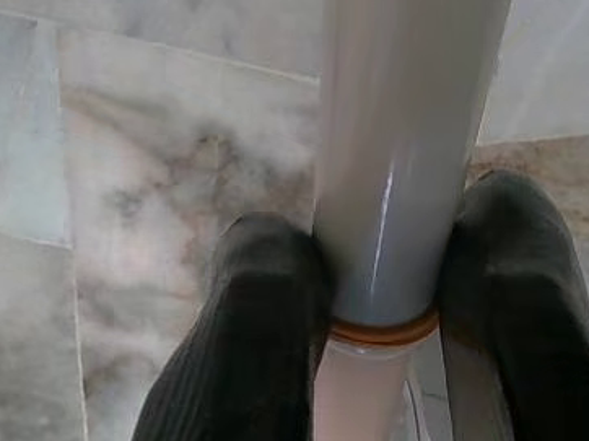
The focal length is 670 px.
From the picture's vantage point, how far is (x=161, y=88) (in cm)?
64.8

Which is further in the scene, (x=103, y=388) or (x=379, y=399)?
(x=103, y=388)

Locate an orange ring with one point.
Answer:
(384, 331)

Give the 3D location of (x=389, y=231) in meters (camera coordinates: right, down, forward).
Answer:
(0.013, 0.002, 0.091)

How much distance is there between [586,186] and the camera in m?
0.643

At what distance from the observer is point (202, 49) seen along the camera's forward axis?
647mm

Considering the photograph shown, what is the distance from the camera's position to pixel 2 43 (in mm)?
649

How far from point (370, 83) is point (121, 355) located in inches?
24.47

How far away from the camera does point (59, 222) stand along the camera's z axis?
0.653 m

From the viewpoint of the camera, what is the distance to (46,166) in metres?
0.651

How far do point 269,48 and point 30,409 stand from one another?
0.422m

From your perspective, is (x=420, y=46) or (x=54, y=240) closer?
(x=420, y=46)

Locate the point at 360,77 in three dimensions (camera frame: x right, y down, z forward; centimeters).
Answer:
(0.8, -1.7, 7.8)

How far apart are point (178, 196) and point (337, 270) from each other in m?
0.567

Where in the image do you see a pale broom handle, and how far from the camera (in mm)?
(418, 67), 75 mm

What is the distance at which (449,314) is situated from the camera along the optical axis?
0.308 feet

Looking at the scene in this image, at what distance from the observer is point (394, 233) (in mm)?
91

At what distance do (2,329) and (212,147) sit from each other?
270 mm

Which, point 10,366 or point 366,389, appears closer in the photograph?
point 366,389
